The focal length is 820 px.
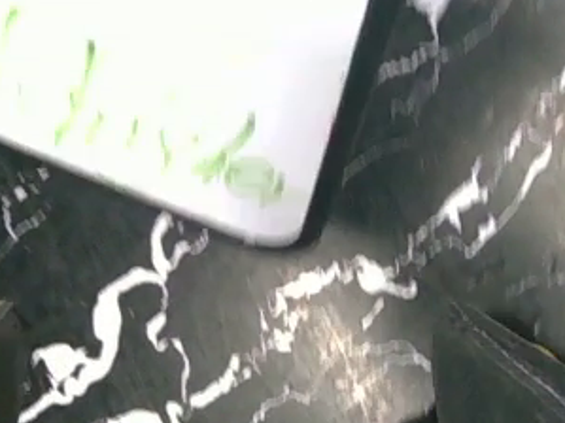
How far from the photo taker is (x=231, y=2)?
162 millimetres

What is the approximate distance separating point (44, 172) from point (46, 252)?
0.104 ft

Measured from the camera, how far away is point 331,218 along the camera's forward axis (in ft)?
0.942

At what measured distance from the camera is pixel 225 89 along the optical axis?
0.183 metres

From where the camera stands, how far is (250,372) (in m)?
0.294

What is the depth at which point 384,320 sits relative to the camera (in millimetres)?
281

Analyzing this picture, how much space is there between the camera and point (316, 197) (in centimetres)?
20.5

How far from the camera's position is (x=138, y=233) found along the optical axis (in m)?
0.310

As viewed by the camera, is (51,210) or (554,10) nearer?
(554,10)

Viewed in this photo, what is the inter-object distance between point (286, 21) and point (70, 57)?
6.1cm

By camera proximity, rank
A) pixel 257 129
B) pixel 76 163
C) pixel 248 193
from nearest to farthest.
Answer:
1. pixel 257 129
2. pixel 248 193
3. pixel 76 163

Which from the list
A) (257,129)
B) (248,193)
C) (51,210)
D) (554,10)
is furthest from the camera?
(51,210)

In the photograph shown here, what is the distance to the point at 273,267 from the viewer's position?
0.293m

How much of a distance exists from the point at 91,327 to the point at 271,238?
12.1cm

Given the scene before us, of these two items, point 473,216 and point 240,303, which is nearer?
point 473,216

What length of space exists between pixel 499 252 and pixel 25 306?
183 millimetres

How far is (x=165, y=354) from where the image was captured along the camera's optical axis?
30.4 centimetres

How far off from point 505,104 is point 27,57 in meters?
0.153

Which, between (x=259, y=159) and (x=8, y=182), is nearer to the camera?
(x=259, y=159)

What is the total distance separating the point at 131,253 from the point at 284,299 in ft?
0.206

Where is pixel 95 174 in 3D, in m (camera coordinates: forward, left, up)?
(0.231, 0.053, 0.010)

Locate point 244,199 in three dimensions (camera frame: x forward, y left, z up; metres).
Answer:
(0.212, 0.010, 0.003)

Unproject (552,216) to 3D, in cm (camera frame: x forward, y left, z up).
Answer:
(26.6, -8.6, -0.2)
